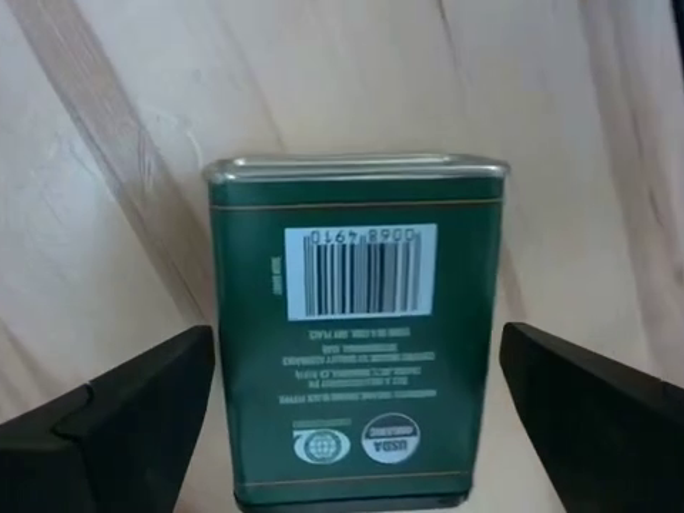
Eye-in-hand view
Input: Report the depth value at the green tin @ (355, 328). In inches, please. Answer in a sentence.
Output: The green tin @ (355, 328) appears at a camera distance of 3.6 inches.
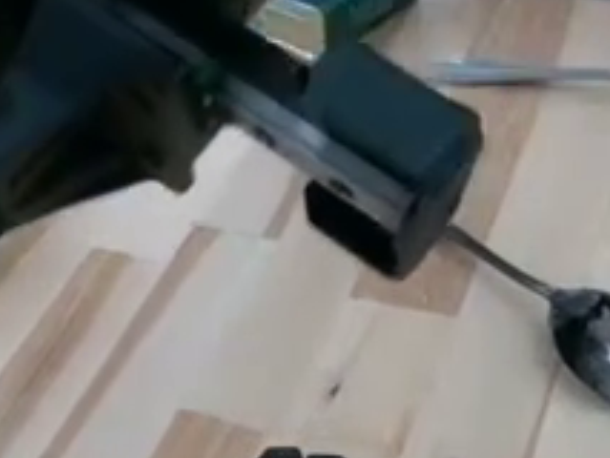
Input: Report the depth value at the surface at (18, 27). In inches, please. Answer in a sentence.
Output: The surface at (18, 27) appears at a camera distance of 7.6 inches.
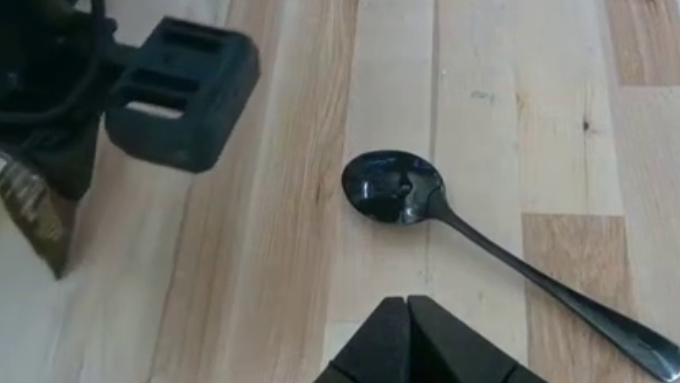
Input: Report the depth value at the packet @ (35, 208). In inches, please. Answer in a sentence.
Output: The packet @ (35, 208) appears at a camera distance of 10.6 inches.
